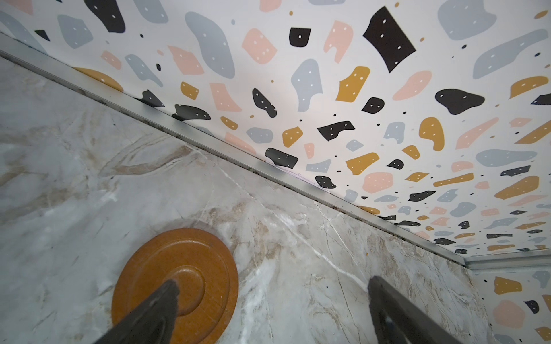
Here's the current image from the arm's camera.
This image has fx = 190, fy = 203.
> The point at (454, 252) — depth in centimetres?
55.1
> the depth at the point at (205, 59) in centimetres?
20.9
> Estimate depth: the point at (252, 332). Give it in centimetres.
20.8
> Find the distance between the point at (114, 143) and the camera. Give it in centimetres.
21.1
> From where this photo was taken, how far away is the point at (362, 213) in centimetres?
40.7
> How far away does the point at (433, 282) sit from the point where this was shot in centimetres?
41.6
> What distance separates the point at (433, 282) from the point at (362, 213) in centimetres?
21.3
